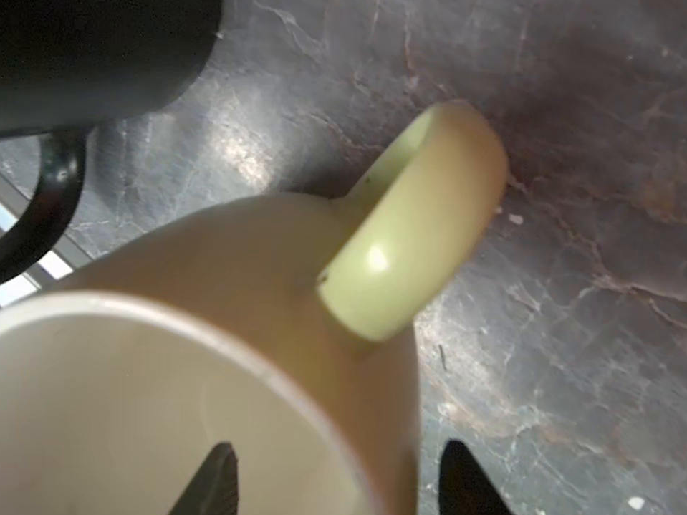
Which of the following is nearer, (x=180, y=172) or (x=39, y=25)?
(x=39, y=25)

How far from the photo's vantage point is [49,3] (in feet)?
0.280

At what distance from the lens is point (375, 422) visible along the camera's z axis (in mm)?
71

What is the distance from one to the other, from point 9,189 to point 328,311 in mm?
176

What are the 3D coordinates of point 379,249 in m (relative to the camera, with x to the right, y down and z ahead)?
(0.005, -0.001, 0.065)

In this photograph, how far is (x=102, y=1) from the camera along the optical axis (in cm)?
9.8

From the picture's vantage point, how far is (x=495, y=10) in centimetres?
13.4

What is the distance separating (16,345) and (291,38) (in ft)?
0.362

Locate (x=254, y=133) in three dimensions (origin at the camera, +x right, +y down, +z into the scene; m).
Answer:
(-0.030, -0.040, 0.159)

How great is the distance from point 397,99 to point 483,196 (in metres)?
0.090

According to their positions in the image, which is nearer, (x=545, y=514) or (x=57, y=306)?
(x=57, y=306)

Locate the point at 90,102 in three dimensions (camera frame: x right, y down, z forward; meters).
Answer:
(-0.064, -0.037, 0.117)

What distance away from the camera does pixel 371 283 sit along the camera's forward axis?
0.218 feet

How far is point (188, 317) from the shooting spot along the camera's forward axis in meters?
0.062

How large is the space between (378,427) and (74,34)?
0.303 ft

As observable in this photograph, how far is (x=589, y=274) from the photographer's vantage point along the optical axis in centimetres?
15.3

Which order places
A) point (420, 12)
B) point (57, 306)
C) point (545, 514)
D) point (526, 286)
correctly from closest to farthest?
point (57, 306)
point (420, 12)
point (526, 286)
point (545, 514)

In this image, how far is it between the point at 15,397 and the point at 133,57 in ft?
0.254

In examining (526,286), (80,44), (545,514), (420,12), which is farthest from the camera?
(545,514)

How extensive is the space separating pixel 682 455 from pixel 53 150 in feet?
0.735

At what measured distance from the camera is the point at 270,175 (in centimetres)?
16.3

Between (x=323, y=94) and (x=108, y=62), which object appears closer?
(x=108, y=62)

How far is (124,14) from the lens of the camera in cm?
10.7
